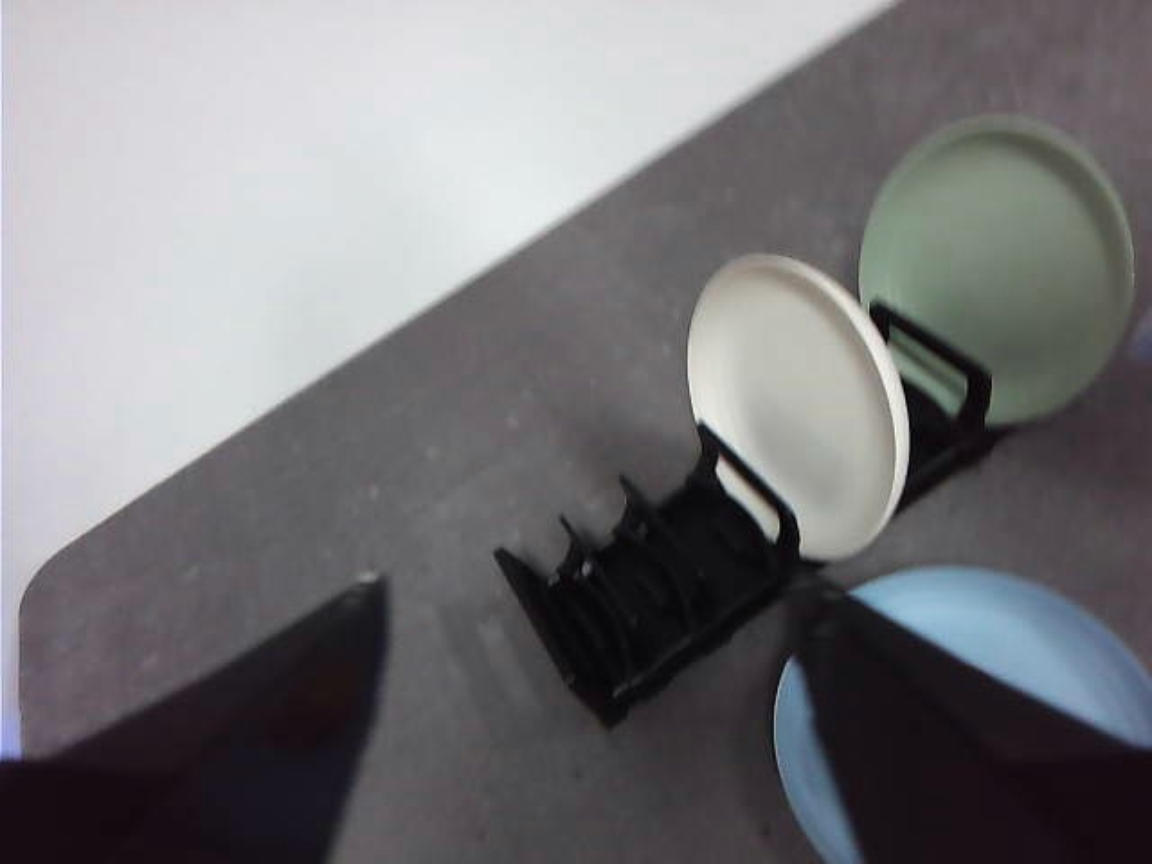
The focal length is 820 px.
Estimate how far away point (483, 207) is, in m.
0.870
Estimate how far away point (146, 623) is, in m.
0.746
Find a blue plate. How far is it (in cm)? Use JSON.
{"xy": [1001, 621], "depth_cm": 49.6}
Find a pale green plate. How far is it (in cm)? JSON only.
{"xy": [998, 242], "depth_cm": 55.0}
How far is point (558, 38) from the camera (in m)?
0.800
